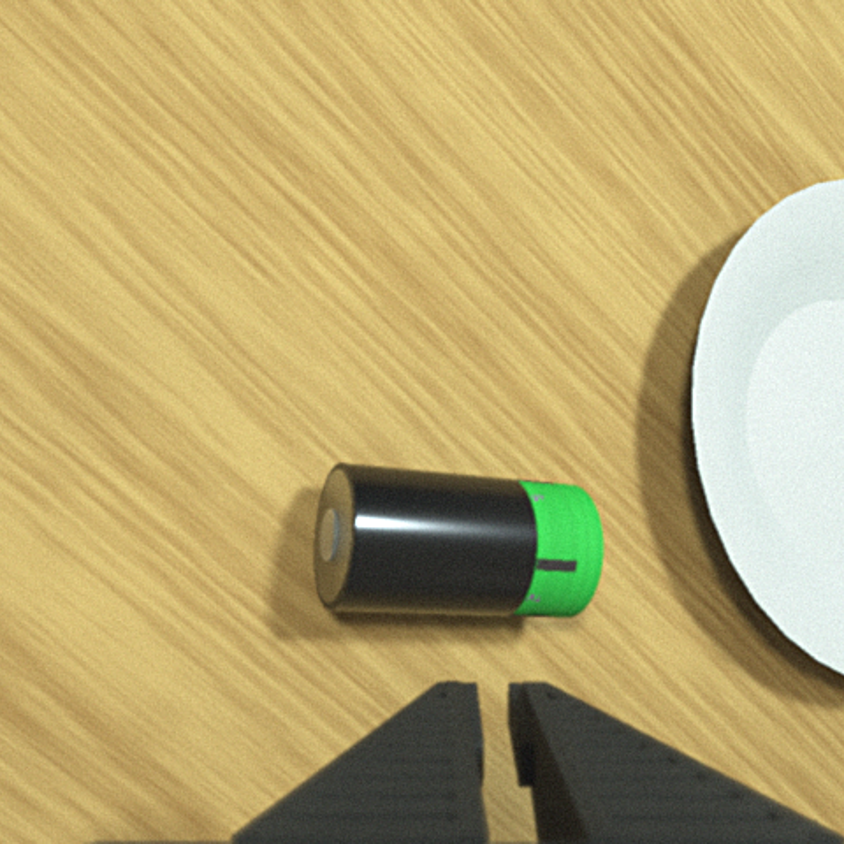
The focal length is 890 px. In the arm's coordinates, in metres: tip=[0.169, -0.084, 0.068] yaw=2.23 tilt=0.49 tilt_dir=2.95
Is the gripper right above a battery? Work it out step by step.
Battery: pixel (454, 544)
Spot straight below the gripper: (323, 635)
Offset right in the image ≈ 0.020 m
Offset up in the image ≈ 0.022 m
Image right, in the arm's axes = (cos(yaw), sin(yaw)) = (cos(2.23), sin(2.23)) = (-0.612, 0.790)
Image up, in the arm's axes = (-sin(yaw), cos(yaw)) = (-0.790, -0.612)
Move = offset right × image right + offset up × image up = 0.020 × (-0.612, 0.790) + 0.022 × (-0.790, -0.612) = (-0.030, 0.002) m
Target = tip + move = (0.169, -0.084) + (-0.030, 0.002) = (0.139, -0.082) m
Length of the move = √((-0.030)² + 0.002²) = 0.030 m
Lined up (within 0.02 m)? 0.030 ≥ 0.02, so no
